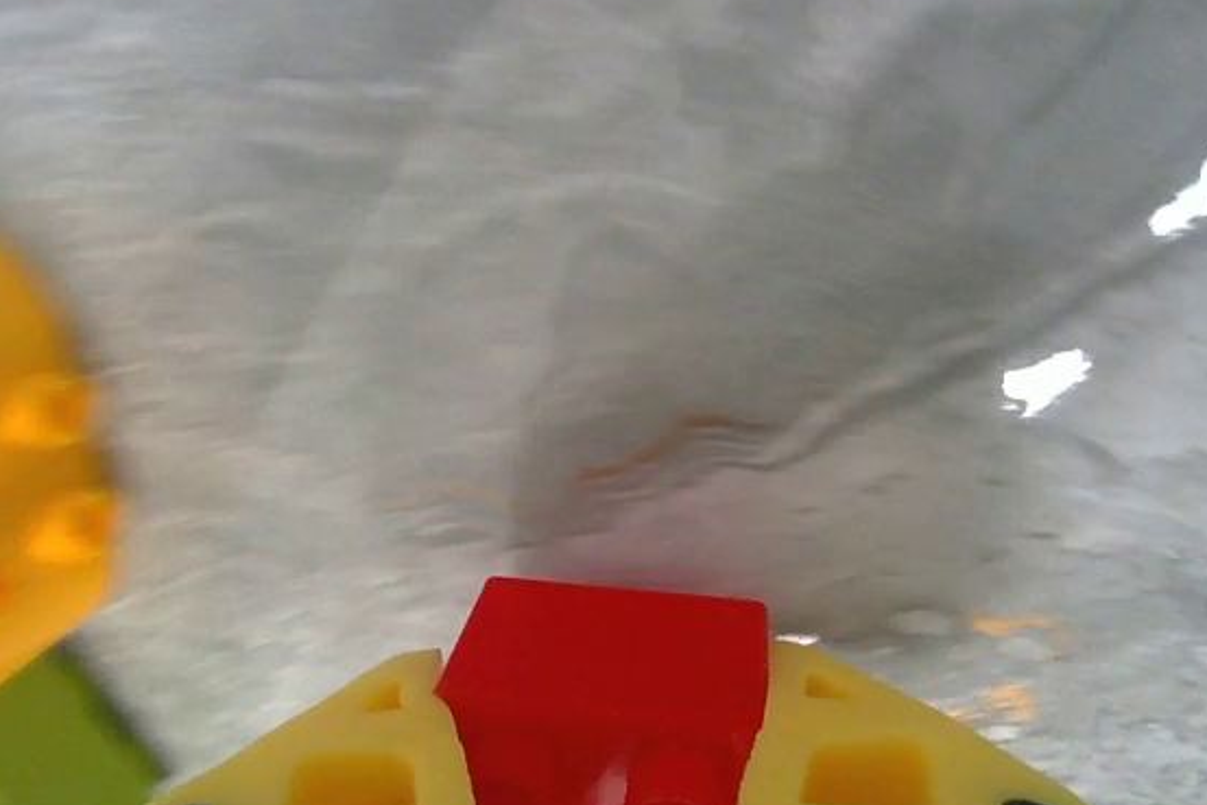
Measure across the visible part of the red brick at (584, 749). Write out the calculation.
True span ≈ 2.4 cm
Edge pixels: (461, 739), (744, 763)
Span in the image = √((744 - 461)² + (763 - 739)²) = 284 px
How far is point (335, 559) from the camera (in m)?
0.114
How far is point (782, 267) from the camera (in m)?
0.088
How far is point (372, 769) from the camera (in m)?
0.071
